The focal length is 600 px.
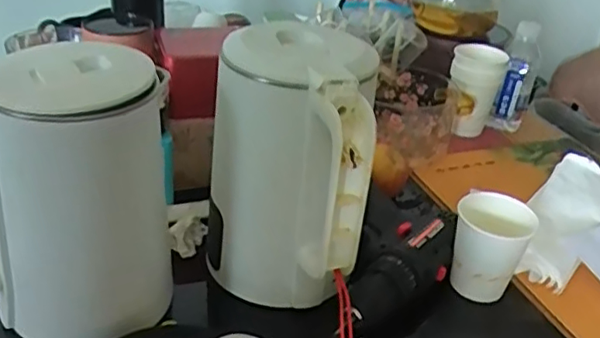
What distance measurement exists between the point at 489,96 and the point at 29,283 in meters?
0.619

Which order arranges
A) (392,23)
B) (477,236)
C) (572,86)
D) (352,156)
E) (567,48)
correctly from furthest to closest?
(567,48) > (572,86) > (392,23) > (477,236) > (352,156)

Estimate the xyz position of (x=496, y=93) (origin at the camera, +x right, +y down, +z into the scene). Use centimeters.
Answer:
(27.3, -10.5, 83.7)

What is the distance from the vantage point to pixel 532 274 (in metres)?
0.595

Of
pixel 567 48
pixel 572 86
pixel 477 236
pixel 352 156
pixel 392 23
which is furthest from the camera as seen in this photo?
pixel 567 48

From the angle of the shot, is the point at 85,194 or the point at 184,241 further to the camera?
the point at 184,241

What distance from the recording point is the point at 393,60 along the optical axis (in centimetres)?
93.2

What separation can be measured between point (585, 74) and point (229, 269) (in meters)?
1.121

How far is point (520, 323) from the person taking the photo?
583mm

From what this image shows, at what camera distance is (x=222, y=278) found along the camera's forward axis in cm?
55.2

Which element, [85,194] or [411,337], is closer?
[85,194]

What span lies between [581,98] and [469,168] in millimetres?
698

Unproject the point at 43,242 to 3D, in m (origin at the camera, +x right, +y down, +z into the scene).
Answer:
(-0.223, 0.064, 0.524)

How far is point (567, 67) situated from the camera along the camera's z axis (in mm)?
1435

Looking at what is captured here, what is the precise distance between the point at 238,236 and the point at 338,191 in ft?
0.462

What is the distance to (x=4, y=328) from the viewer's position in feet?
1.602

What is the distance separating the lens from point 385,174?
2.205 ft

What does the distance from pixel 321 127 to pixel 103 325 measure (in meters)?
0.312

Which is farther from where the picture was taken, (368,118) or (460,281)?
(460,281)

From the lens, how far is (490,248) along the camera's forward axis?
550 millimetres

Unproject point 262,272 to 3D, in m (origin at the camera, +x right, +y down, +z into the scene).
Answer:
(-0.033, 0.091, 0.531)

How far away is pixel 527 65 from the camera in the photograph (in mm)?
846

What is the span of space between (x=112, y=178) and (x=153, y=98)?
70 mm
